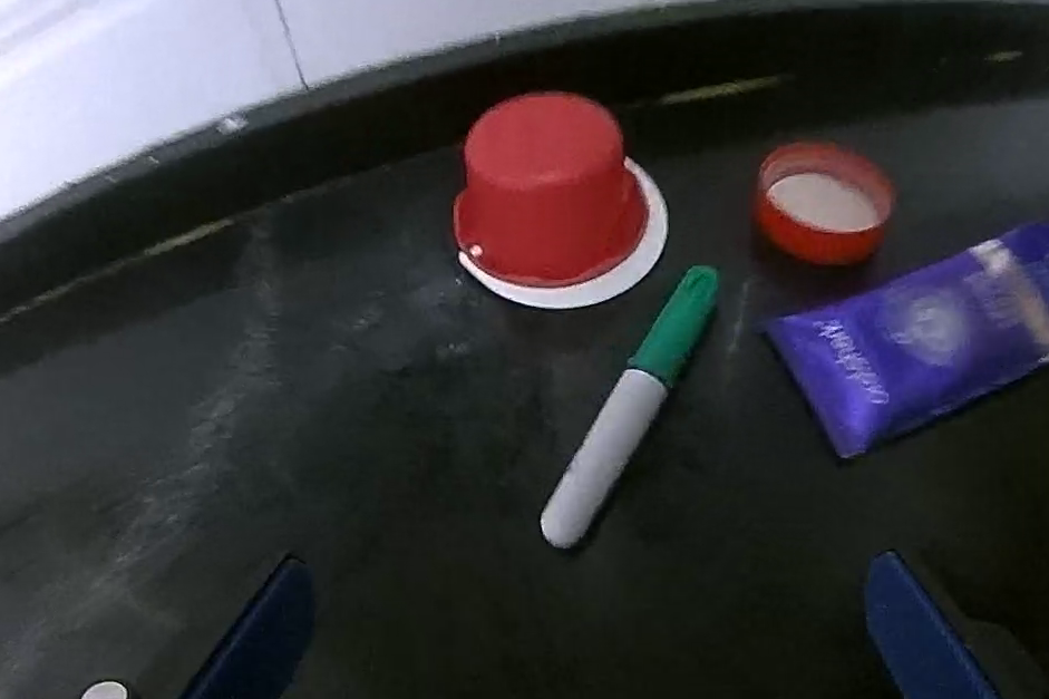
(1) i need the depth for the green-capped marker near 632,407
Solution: 0.19 m
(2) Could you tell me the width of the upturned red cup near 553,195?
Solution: 0.05 m
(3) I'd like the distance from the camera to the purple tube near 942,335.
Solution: 0.20 m
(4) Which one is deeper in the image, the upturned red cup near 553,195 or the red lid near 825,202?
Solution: The red lid
